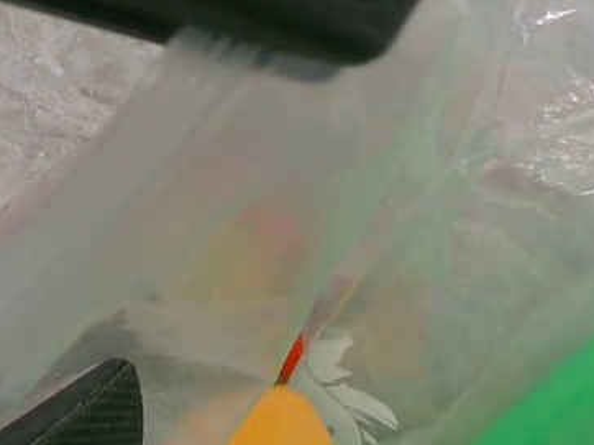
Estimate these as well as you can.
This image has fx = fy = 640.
- How far is the spot at (117,105) from me, looking through this camera in metres? Use a full sentence.
- From the lens, the spot at (117,105) is about 0.391 m away.
- So how far is the spot at (40,79) from the spot at (117,105) in metres? Use a full sentence.
- The estimated distance from the spot at (117,105) to the spot at (40,79) is 0.045 m.
- Need depth of the spot at (18,184) from the camera. (Unit: metres) Tell me briefly.
- The camera depth at the spot at (18,184) is 0.355 m.
- Of the two, the spot at (79,421) and the spot at (22,184), which is closest to the camera? Use a full sentence.
- Between the spot at (79,421) and the spot at (22,184), the one more in the foreground is the spot at (79,421).
